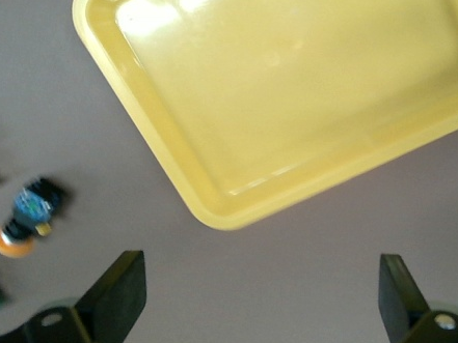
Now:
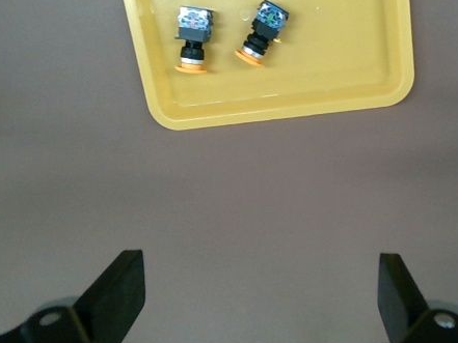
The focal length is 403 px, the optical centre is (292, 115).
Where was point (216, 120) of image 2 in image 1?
[280, 200]
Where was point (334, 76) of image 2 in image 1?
[408, 95]
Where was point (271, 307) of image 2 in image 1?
out of view
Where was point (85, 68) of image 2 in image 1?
[99, 188]
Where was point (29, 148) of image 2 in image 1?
[67, 299]
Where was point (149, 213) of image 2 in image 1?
[232, 328]
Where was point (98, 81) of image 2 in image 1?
[119, 197]
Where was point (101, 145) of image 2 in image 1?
[149, 269]
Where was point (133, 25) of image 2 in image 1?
[139, 121]
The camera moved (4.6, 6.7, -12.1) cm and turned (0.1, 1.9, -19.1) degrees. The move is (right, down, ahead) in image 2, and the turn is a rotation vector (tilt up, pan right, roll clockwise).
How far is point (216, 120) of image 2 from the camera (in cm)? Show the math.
Same point in image 1: (280, 200)
Lens distortion: small
Without the rotation = (280, 200) rotated by (-0.1, -1.9, 19.1) degrees = (239, 190)
Disparity in y = 190 − 120 = 70 px
Pixels from centre = 190 − 115 = 75 px
Depth = (focal length × move down − pixels from centre × move ahead) ÷ disparity = (403 × 6.7 − 75 × (-12.1)) ÷ 70 = (2700.1 − (-907.5)) ÷ 70 = 3607.6 ÷ 70 = 51.5 cm
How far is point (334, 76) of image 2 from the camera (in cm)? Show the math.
Same point in image 1: (408, 95)
Lens distortion: small
Without the rotation = (408, 95) rotated by (-0.1, -1.9, 19.1) degrees = (394, 132)
Disparity in x = 394 − 334 = 60 px
Pixels from centre = 394 − 292 = 102 px
Depth = (focal length × move right − pixels from centre × move ahead) ÷ disparity = (403 × 4.6 − 102 × (-12.1)) ÷ 60 = (1853.8 − (-1234.2)) ÷ 60 = 3088 ÷ 60 = 51.5 cm
